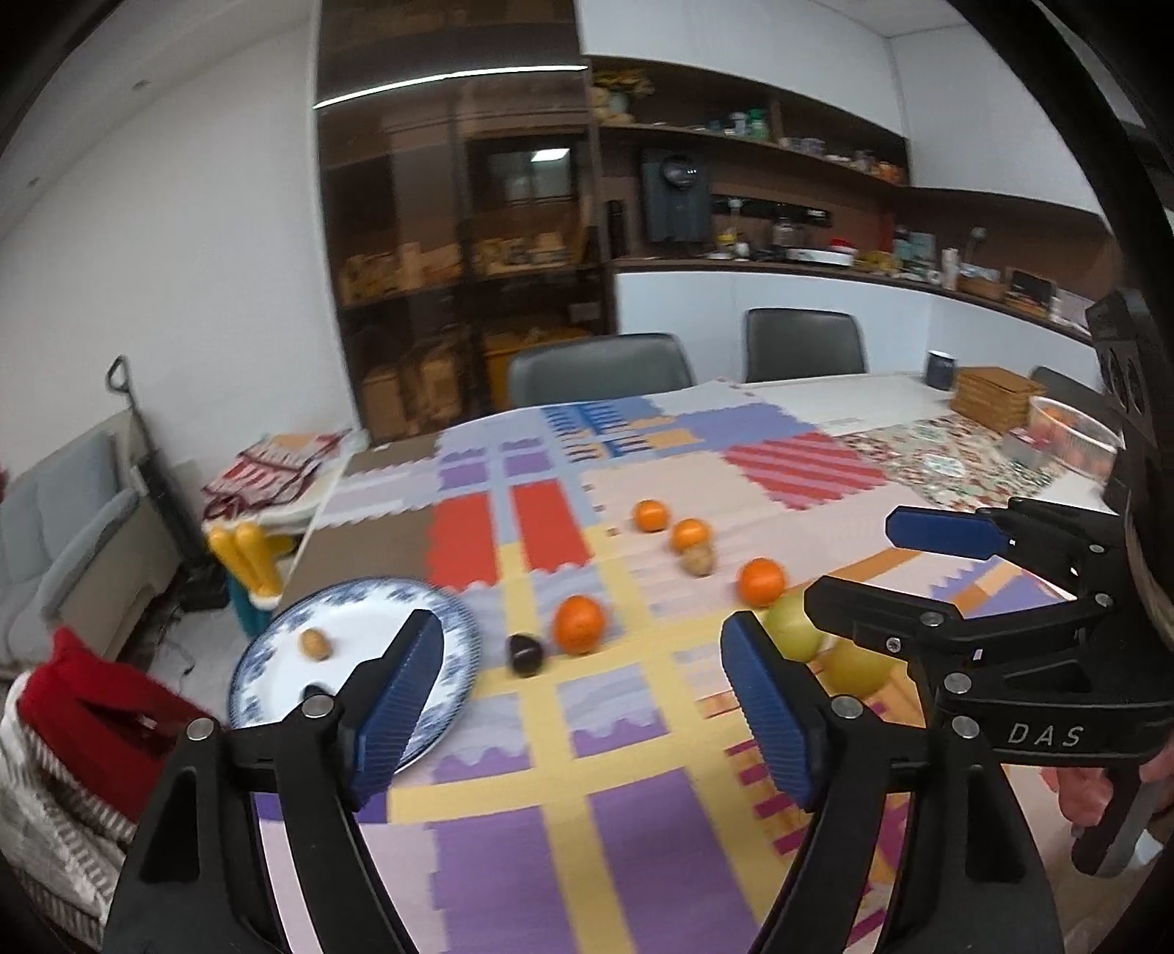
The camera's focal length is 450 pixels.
Width of the orange seen at (580, 621) please. I need it in cm. Answer in a sentence. -> To fit around the orange seen at (580, 621), the fingers should spread 3.6 cm.
Compute the depth of the dark mug seen at (939, 365) in camera coordinates. I need it in cm. Answer in a sentence. -> The picture puts the dark mug seen at (939, 365) at a depth of 80.6 cm.
Based on this photo, what's the distance between the dark mug seen at (939, 365) and the orange seen at (580, 621) (cm)? Answer in a sentence. -> Taking depth into account, the dark mug seen at (939, 365) and the orange seen at (580, 621) are 108.4 cm apart.
